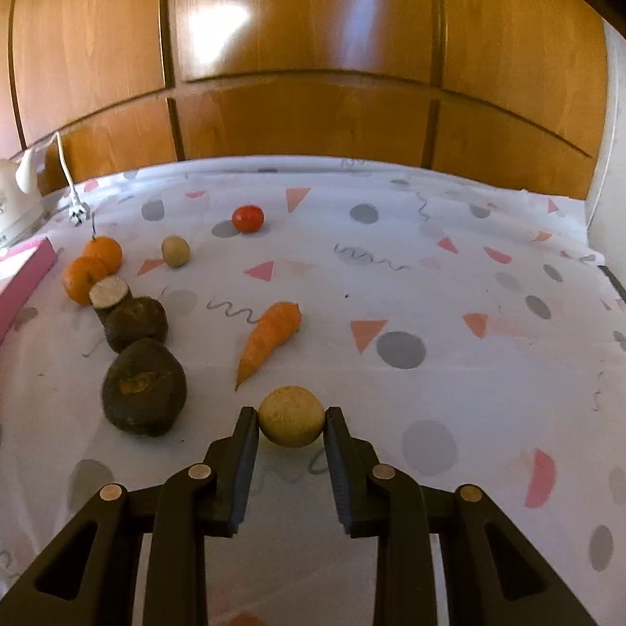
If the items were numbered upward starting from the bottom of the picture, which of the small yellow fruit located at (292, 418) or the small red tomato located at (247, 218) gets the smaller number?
The small yellow fruit.
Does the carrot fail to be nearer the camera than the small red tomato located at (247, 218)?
No.
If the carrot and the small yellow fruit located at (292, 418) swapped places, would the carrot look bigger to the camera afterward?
Yes.
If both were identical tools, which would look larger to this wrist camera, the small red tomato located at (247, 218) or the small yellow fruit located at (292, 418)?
The small yellow fruit.
